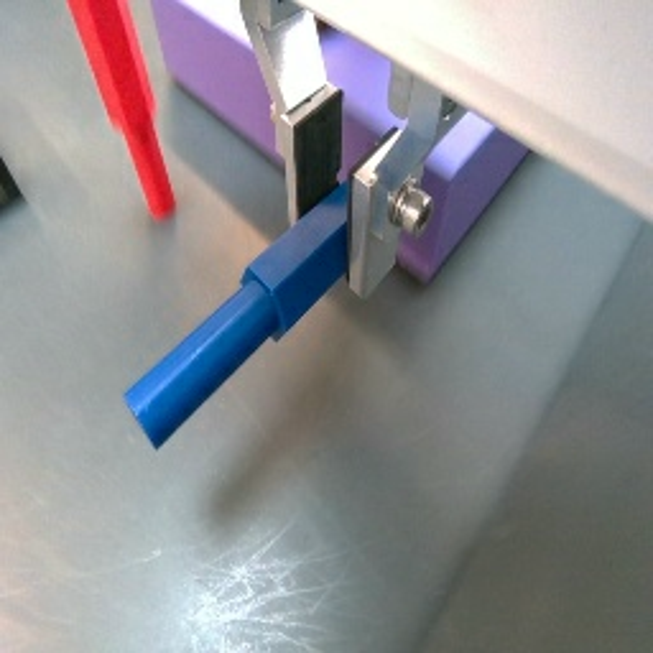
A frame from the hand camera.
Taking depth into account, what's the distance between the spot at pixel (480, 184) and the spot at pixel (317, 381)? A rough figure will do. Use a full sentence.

The vector from the spot at pixel (480, 184) to the spot at pixel (317, 381) has a length of 11 centimeters.

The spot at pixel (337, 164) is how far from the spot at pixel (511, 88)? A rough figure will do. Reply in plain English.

Straight-line distance, the spot at pixel (511, 88) to the spot at pixel (337, 164): 10 centimeters.

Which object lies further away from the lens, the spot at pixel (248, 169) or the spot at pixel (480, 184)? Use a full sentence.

Checking the spot at pixel (248, 169) against the spot at pixel (480, 184), the farther from the camera turns out to be the spot at pixel (248, 169).

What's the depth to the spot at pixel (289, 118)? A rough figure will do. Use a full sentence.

The distance between the camera and the spot at pixel (289, 118) comes out to 13 centimeters.

